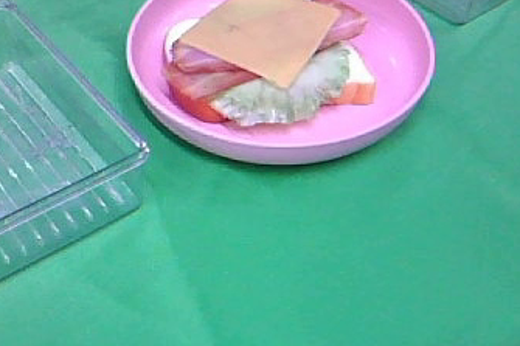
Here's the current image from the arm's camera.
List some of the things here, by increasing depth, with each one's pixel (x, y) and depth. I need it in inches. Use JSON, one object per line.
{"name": "ham slice", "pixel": [201, 84], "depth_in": 19.7}
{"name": "tomato slice", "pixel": [201, 107], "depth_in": 19.7}
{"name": "bread slice", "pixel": [359, 89], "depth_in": 20.3}

